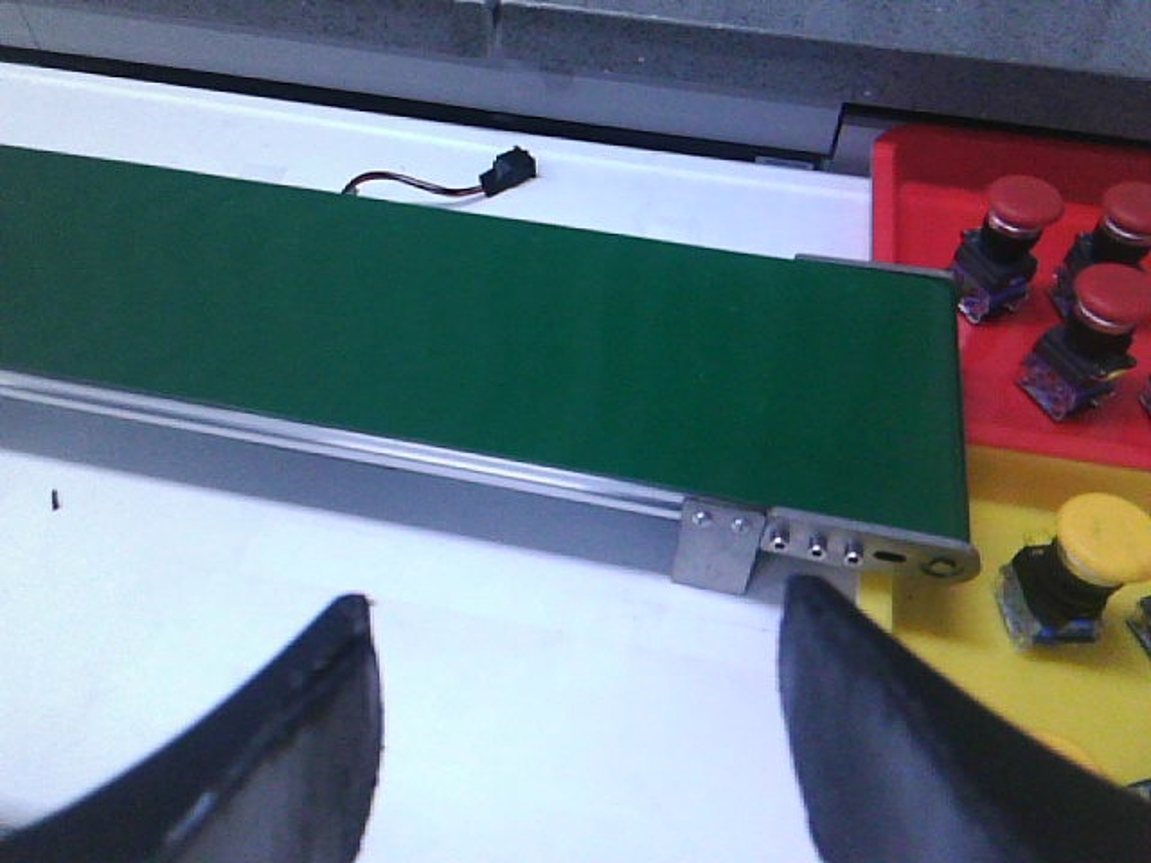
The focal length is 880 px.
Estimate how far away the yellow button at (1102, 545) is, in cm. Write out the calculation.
Actual size ≈ 3.6 cm
Endpoints: (1102, 493), (1102, 585)
Apparent size = 585 − 493 = 92 px
Depth = focal length × actual size ÷ apparent size = 880 × 3.6 ÷ 92 = 34.4 cm
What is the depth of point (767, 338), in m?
0.406
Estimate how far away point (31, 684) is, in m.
0.379
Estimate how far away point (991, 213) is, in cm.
45.7
